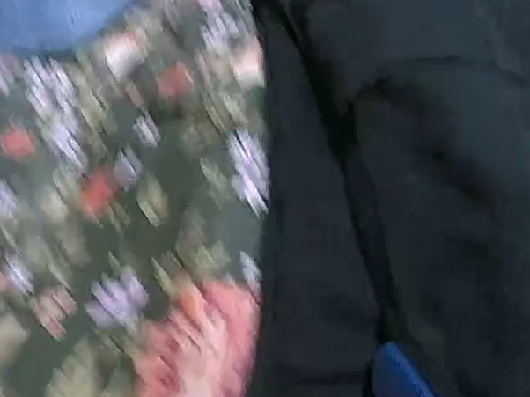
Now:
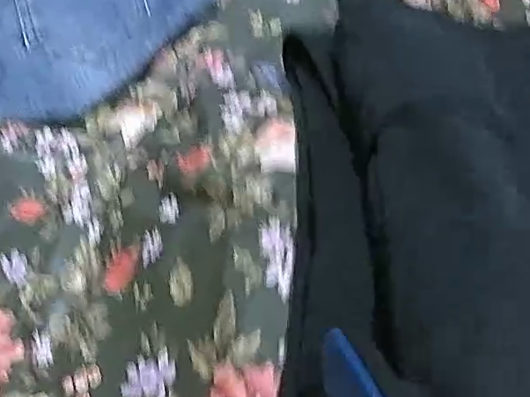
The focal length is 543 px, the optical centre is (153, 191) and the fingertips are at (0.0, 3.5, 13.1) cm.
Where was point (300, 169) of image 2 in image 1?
[271, 93]
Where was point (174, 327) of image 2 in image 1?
[142, 246]
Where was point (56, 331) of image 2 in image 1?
[31, 256]
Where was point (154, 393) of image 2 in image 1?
[118, 313]
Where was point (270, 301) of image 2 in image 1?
[239, 216]
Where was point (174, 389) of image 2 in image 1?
[140, 310]
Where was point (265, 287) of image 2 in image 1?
[233, 201]
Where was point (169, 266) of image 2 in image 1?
[142, 186]
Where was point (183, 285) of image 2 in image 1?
[154, 204]
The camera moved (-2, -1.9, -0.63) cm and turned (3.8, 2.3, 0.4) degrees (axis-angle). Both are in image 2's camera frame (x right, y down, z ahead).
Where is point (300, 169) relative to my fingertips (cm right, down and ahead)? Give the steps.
Same point in image 1: (271, 93)
Lens distortion: small
Corrected for the turn = (271, 93) rotated by (-3.8, -2.3, -0.4) degrees = (247, 130)
Shift in x = 247 - 300 = -53 px
Pixels from centre = 247 - 153 = 94 px
Depth = (focal length × move right - pixels from centre × move ahead) / shift = (543 × (-2) - 94 × (-0.63)) / (-53) = (-1086 - (-59.22)) / (-53) = -1026.78 / (-53) = 19.4 cm
Right of the camera = (x - centre x) × depth / focal length = (300 - 153) × 19.4 / 543 = 5.3 cm
Down from the camera = (y - centre y) × depth / focal length = (169 - 191) × 19.4 / 543 = -0.8 cm
Offset = (right, down, depth) - fingertips = (5.3, -0.8, 19.4) - (0.0, 3.5, 13.1) = (5.3, -4.3, 6.3) cm
Would closing now pinch that exact spot? no
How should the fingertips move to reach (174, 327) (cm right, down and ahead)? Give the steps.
Same point in image 1: (142, 246)
Lens distortion: small
Corrected for the turn = (142, 246) rotated by (-3.8, -2.3, -0.4) degrees = (120, 283)
Shift in x = 120 - 174 = -54 px
Pixels from centre = 120 - 153 = -33 px
Depth = (focal length × move right - pixels from centre × move ahead) / shift = (543 × (-2) - (-33) × (-0.63)) / (-54) = (-1086 - 20.79) / (-54) = -1106.79 / (-54) = 20.5 cm
Right of the camera = (x - centre x) × depth / focal length = (174 - 153) × 20.5 / 543 = 0.8 cm
Down from the camera = (y - centre y) × depth / focal length = (327 - 191) × 20.5 / 543 = 5.1 cm
Offset = (right, down, depth) - fingertips = (0.8, 5.1, 20.5) - (0.0, 3.5, 13.1) = (0.8, 1.6, 7.4) cm
Would closing now pinch that exact spot? no
